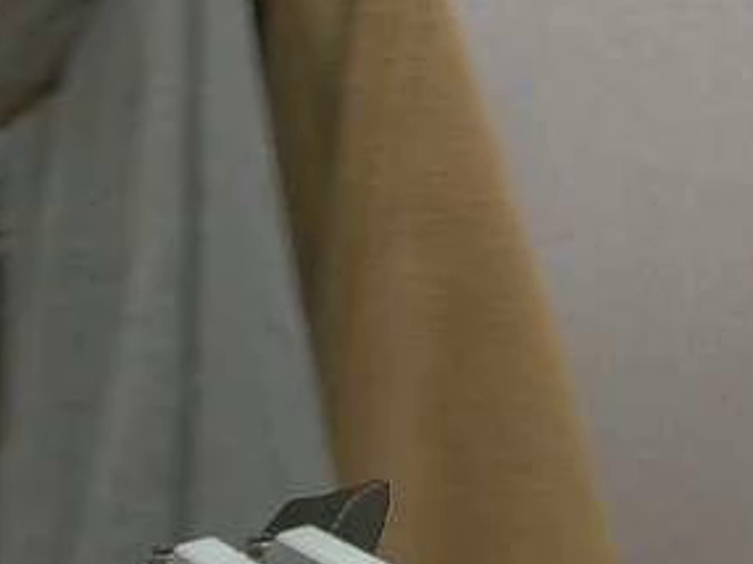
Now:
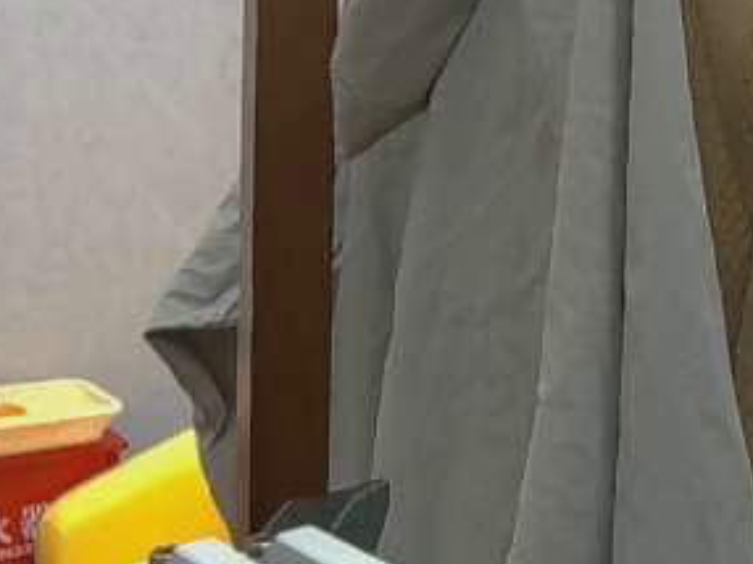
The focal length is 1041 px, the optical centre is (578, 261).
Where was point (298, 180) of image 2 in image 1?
out of view
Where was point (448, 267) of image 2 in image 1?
[79, 229]
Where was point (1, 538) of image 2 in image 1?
out of view
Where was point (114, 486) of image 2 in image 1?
out of view
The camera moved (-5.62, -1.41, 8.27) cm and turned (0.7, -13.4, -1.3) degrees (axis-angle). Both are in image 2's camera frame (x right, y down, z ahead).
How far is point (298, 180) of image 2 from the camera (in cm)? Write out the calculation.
Match in image 1: out of view, so can't triangulate
Depth ≈ 46.6 cm
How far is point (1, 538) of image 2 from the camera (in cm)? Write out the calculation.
Match in image 1: out of view, so can't triangulate
Depth ≈ 164.6 cm
